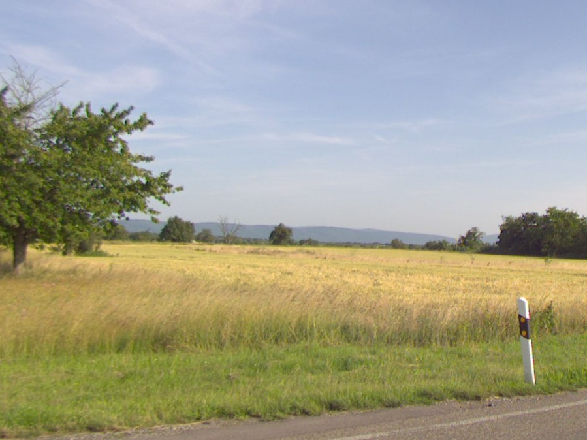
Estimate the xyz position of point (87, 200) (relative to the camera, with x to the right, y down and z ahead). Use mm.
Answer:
(-7287, -646, 25095)

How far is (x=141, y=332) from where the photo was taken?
37.3 feet

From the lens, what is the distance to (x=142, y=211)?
27.1m

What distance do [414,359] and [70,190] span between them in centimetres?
2009

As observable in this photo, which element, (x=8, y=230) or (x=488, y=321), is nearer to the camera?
(x=488, y=321)

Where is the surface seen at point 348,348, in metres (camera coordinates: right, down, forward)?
(0.93, 2.06, 10.64)

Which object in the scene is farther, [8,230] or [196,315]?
[8,230]

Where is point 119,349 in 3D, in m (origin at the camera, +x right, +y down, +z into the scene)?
(-2.83, 2.08, 11.25)

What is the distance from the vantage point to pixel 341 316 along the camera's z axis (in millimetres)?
12978

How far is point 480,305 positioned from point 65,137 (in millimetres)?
19036

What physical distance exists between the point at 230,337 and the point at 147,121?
55.9 ft

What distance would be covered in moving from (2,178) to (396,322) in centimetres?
1645

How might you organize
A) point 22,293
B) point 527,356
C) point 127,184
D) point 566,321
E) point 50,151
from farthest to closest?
point 127,184
point 50,151
point 22,293
point 566,321
point 527,356

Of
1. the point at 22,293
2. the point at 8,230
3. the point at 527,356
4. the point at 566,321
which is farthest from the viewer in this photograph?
the point at 8,230

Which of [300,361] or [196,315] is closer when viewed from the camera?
[300,361]

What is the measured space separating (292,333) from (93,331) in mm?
3316

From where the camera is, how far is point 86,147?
25.9 m

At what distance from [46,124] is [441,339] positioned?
2014 centimetres

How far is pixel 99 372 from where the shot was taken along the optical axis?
9643 millimetres

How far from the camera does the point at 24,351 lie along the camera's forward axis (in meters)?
11.0

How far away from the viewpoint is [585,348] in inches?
380

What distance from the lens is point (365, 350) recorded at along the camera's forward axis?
35.5ft

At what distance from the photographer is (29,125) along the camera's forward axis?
2690 centimetres
